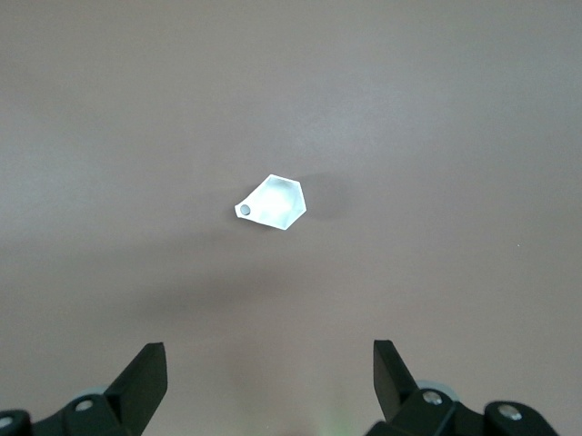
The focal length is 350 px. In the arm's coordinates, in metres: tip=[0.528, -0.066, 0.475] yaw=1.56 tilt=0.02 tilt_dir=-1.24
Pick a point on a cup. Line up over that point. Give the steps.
Cup: at (273, 203)
Going straight down, the gripper lands at: (288, 224)
Offset right in the picture ≈ -0.025 m
Offset up in the picture ≈ 0.034 m
Picture right, in the arm's axes = (cos(yaw), sin(yaw)) = (cos(1.56), sin(1.56)) = (0.011, 1.000)
Picture up, in the arm's axes = (-sin(yaw), cos(yaw)) = (-1.000, 0.011)
Move = offset right · picture right + offset up · picture up = -0.025 · (0.011, 1.000) + 0.034 · (-1.000, 0.011) = (-0.034, -0.025) m
Target = tip + move = (0.528, -0.066) + (-0.034, -0.025) = (0.494, -0.091) m
Length of the move = √((-0.034)² + (-0.025)²) = 0.042 m
Already lined up (within 0.02 m)? 0.042 ≥ 0.02, so no
